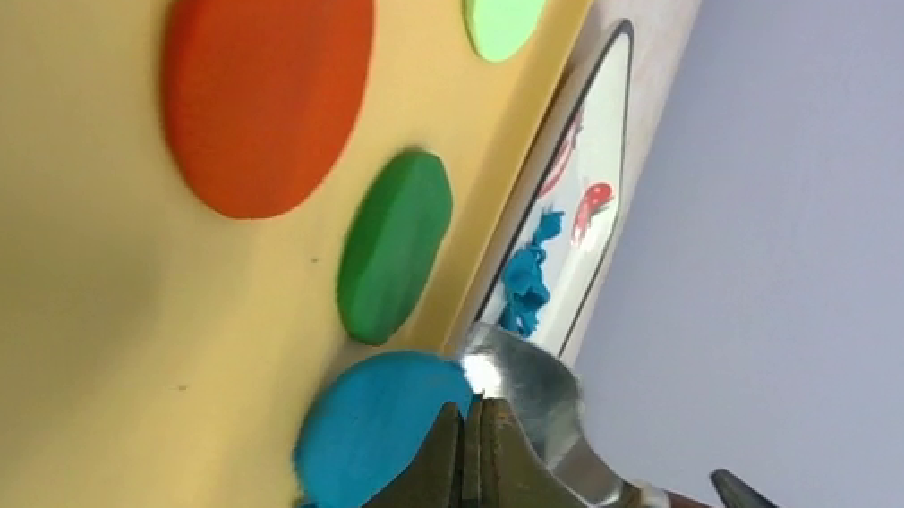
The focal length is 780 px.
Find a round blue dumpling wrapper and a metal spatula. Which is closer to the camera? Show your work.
Round blue dumpling wrapper: at (367, 424), depth ≈ 21.9 cm
Metal spatula: at (514, 371), depth ≈ 25.9 cm
Compare the depths: 21.9 < 25.9
Answer: round blue dumpling wrapper
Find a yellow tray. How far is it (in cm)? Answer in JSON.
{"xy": [25, 351], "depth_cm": 11.5}
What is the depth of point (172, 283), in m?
0.142
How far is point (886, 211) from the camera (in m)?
0.744
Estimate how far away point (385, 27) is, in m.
0.181
